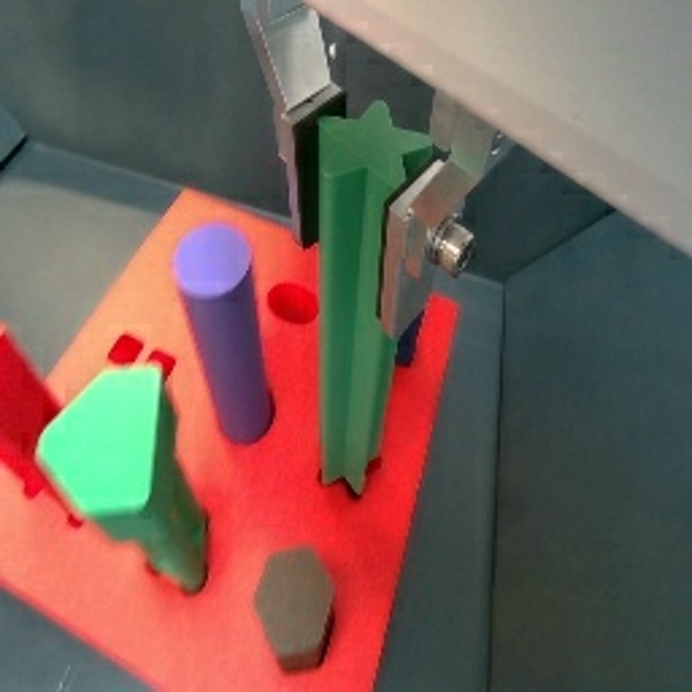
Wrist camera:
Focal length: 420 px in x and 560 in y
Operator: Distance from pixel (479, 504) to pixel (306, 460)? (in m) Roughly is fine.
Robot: 0.13 m
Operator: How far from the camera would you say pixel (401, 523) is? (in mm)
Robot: 233 mm
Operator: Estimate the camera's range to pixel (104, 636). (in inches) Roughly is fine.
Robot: 8 in
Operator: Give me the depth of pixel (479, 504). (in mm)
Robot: 290 mm
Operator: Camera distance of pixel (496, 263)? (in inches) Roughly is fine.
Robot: 15 in
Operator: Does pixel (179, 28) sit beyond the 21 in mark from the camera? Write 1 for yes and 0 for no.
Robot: 0
